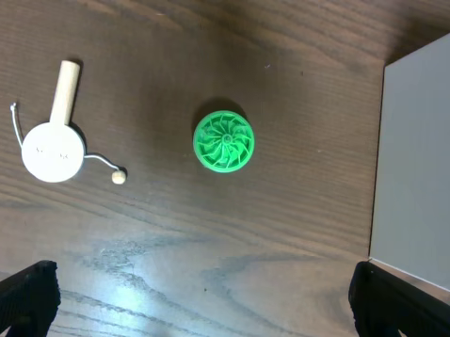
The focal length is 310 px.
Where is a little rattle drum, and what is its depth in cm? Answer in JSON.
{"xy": [54, 152], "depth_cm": 25.7}
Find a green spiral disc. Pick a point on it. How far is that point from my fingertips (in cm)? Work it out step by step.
Where the fingertips would meet: at (196, 278), depth ≈ 9.5 cm
Green spiral disc: at (223, 135), depth ≈ 25.1 cm
Forward = object depth - fingertip depth = 25.1 - 9.5 = 15.6 cm
Right of the fingertips ≈ 2.0 cm
Down from the fingertips ≈ -6.3 cm
Total distance = √(forward² + right² + down²) = √(15.6² + 2.0² + (-6.3)²) = 16.9 cm
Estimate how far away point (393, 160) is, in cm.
26.8
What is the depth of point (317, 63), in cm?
29.0
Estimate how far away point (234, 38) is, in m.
0.28
